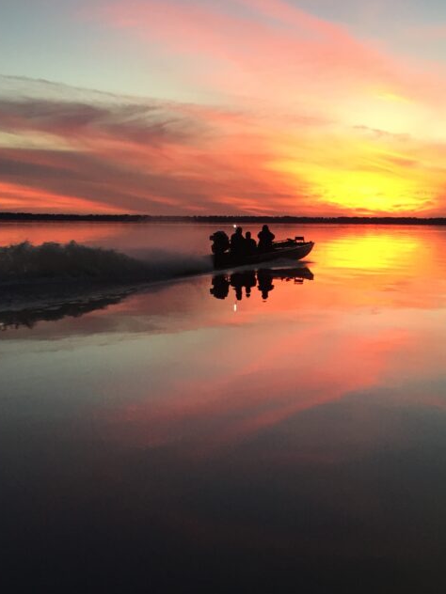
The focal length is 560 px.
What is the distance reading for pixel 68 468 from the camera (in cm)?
705

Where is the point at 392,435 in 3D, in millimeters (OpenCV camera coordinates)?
(2468, 2019, 7836)

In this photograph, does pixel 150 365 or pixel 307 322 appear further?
pixel 307 322

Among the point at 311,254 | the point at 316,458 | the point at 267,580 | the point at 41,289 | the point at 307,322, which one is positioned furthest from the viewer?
the point at 311,254

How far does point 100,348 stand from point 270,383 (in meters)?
4.93

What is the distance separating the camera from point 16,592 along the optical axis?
4.55 meters

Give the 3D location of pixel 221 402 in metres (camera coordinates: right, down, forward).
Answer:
(-0.02, 1.83, 9.55)

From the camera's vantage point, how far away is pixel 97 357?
41.8ft

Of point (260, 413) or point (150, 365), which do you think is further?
point (150, 365)

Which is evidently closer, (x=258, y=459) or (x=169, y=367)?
(x=258, y=459)

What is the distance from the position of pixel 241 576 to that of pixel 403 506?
2.13 meters

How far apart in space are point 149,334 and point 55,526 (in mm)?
10092

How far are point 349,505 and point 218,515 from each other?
4.66 feet

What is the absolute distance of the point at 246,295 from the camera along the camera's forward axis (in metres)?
24.9

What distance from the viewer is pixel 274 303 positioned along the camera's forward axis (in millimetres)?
22101

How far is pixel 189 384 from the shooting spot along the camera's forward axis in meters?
10.7

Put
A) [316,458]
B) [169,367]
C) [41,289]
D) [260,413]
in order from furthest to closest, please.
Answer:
1. [41,289]
2. [169,367]
3. [260,413]
4. [316,458]

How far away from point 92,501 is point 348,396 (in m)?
5.16

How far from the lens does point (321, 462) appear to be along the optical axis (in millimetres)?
7044

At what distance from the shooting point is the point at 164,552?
5067mm

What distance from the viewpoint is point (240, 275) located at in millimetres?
35809

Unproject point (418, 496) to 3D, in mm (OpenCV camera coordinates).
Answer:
(2185, 2241, 5974)

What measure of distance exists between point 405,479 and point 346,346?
754 cm
